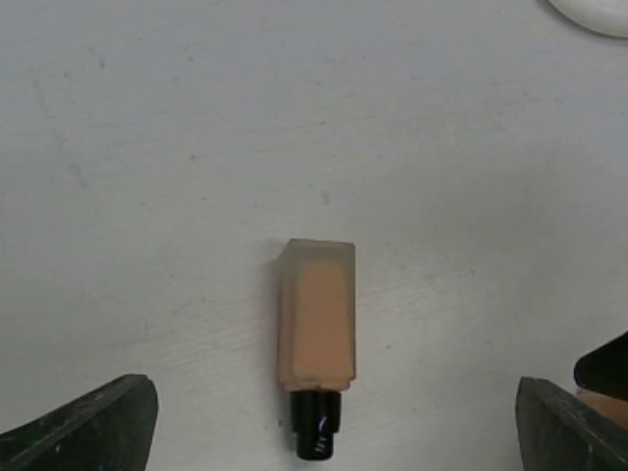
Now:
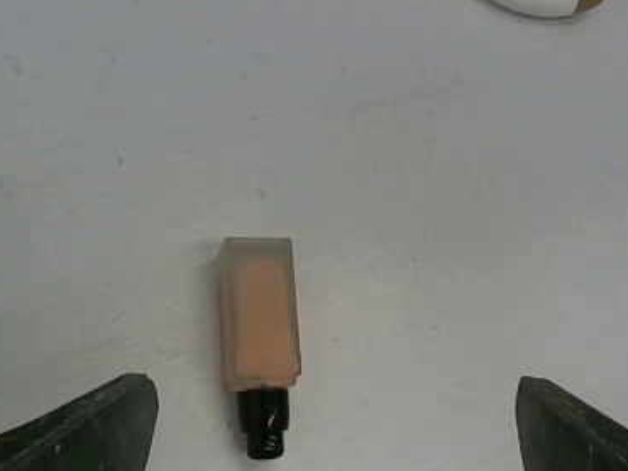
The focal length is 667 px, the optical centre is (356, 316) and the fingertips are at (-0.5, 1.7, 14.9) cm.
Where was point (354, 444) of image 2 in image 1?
[402, 452]
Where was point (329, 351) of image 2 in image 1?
[383, 358]
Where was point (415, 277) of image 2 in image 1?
[473, 289]
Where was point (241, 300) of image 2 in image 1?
[302, 301]
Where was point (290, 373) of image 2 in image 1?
[344, 377]
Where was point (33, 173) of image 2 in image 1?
[108, 164]
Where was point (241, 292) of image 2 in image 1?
[301, 293]
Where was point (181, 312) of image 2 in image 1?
[241, 309]
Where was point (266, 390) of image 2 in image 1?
[320, 392]
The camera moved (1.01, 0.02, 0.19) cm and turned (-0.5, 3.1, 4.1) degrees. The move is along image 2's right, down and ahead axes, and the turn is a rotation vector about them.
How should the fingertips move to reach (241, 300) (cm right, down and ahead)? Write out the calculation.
In image 1: (302, 301)
Lens distortion: small
Corrected for the turn = (302, 301) rotated by (0.5, -3.1, -4.1) degrees = (264, 300)
Disparity in x = 264 - 241 = 23 px
Pixels from centre = 264 - 356 = -92 px
Depth = (focal length · move right - pixels from centre · move ahead) / disparity = (667 · 1.01 - (-92) · 0.19) / 23 = (673.67 - (-17.48)) / 23 = 691.15 / 23 = 30.1 cm
Right of the camera = (x - centre x) · depth / focal length = (241 - 356) · 30.1 / 667 = -5.2 cm
Down from the camera = (y - centre y) · depth / focal length = (300 - 316) · 30.1 / 667 = -0.7 cm
From the fingertips = (right, down, depth) - fingertips = (-5.2, -0.7, 30.1) - (-0.5, 1.7, 14.9) = (-4.7, -2.4, 15.2) cm
Between the fingers? no
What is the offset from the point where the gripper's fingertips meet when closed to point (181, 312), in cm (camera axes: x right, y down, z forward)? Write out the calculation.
In image 1: (241, 309)
Lens distortion: small
Corrected for the turn = (241, 309) rotated by (0.5, -3.1, -4.1) degrees = (203, 313)
Disparity in x = 203 - 181 = 22 px
Pixels from centre = 203 - 356 = -153 px
Depth = (focal length · move right - pixels from centre · move ahead) / disparity = (667 · 1.01 - (-153) · 0.19) / 22 = (673.67 - (-29.07)) / 22 = 702.74 / 22 = 31.9 cm
Right of the camera = (x - centre x) · depth / focal length = (181 - 356) · 31.9 / 667 = -8.4 cm
Down from the camera = (y - centre y) · depth / focal length = (312 - 316) · 31.9 / 667 = -0.2 cm
From the fingertips = (right, down, depth) - fingertips = (-8.4, -0.2, 31.9) - (-0.5, 1.7, 14.9) = (-7.9, -1.9, 17.0) cm
Between the fingers? no
